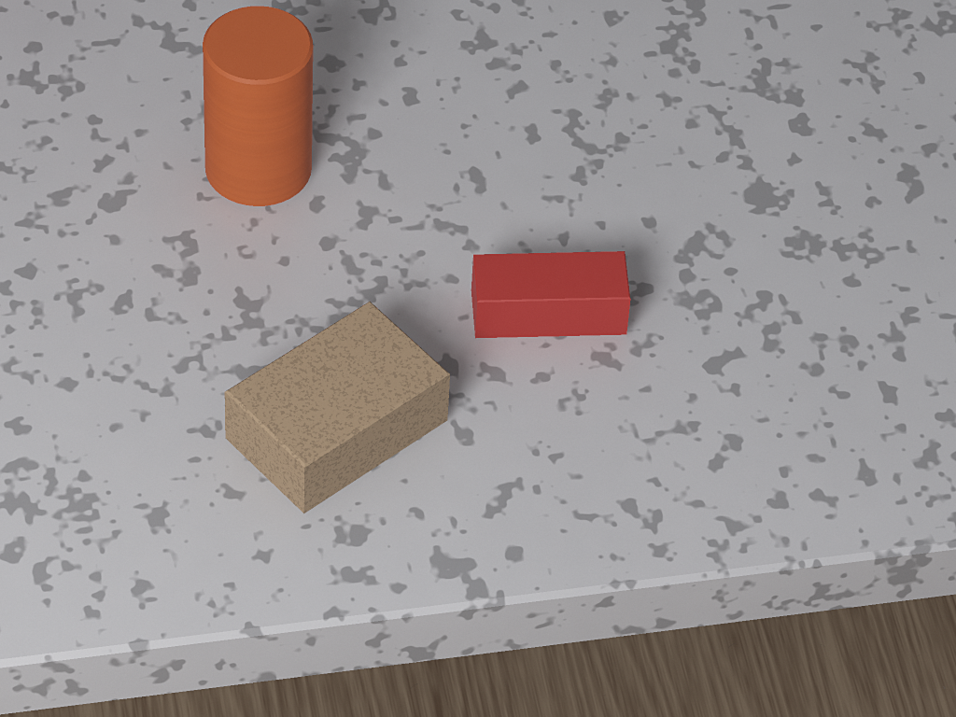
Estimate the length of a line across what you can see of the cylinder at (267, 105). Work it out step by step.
True size ≈ 3.8 cm
Edge pixels: (203, 105), (312, 105)
Size in the image = 312 - 203 = 109 px
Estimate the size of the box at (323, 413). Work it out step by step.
True size ≈ 6.9 cm
Edge pixels: (250, 461), (422, 350)
Size in the image = √((422 - 250)² + (461 - 350)²) = 205 px
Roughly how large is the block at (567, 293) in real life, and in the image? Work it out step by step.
True size ≈ 5.5 cm
Edge pixels: (471, 296), (629, 292)
Size in the image = √((629 - 471)² + (296 - 292)²) = 158 px
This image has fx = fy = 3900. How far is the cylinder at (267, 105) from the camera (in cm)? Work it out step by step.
Depth = focal length × true size / size in the image = 3900 × 3.8 / 109 = 136.0 cm
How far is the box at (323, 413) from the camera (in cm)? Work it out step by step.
Depth = focal length × true size / size in the image = 3900 × 6.9 / 205 = 131.3 cm
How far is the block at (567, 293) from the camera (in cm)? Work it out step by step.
Depth = focal length × true size / size in the image = 3900 × 5.5 / 158 = 135.8 cm
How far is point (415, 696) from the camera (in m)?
2.10
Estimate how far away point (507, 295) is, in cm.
134.5
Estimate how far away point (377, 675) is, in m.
2.10
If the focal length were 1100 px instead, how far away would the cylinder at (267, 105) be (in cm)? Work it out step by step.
Depth = focal length × true size / size in the image = 1100 × 3.8 / 109 = 38.3 cm
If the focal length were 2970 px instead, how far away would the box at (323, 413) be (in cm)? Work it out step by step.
Depth = focal length × true size / size in the image = 2970 × 6.9 / 205 = 100.0 cm
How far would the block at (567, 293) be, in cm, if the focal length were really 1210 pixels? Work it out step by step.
Depth = focal length × true size / size in the image = 1210 × 5.5 / 158 = 42.1 cm
